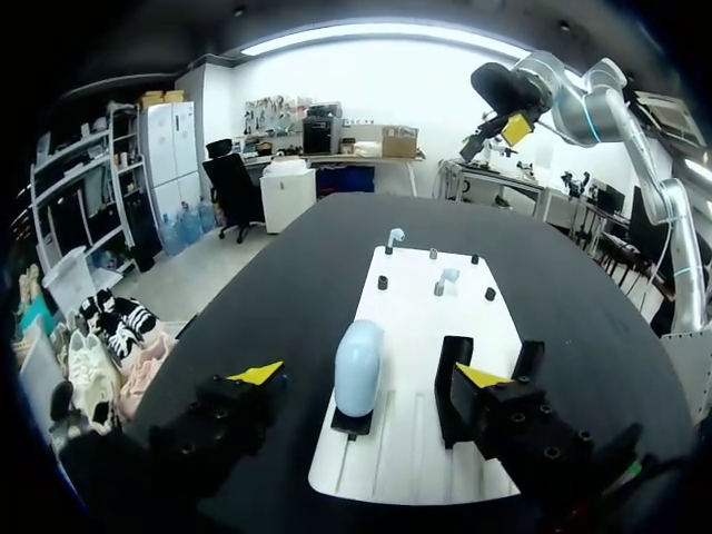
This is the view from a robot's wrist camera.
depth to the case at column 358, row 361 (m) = 0.11
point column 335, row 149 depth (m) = 2.36
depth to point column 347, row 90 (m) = 2.25
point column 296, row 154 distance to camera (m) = 2.53
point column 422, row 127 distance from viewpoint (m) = 2.40
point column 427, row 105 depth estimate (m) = 2.24
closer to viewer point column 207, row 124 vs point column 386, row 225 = point column 386, row 225
